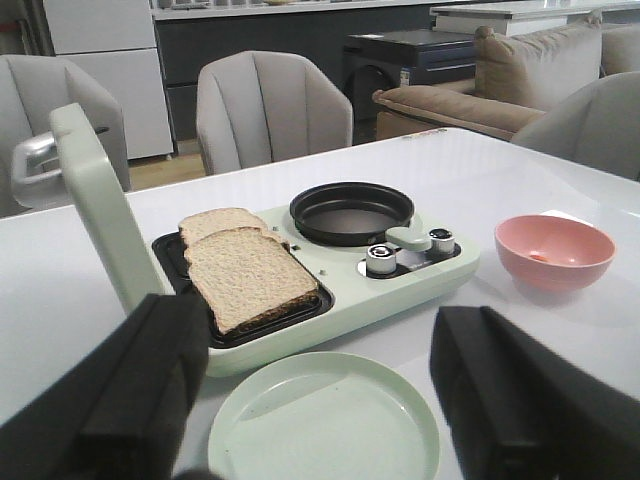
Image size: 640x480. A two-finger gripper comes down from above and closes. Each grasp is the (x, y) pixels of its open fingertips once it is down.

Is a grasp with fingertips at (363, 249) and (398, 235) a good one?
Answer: No

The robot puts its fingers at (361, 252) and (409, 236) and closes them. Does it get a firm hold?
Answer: No

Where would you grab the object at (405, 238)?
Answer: [[378, 242], [445, 268]]

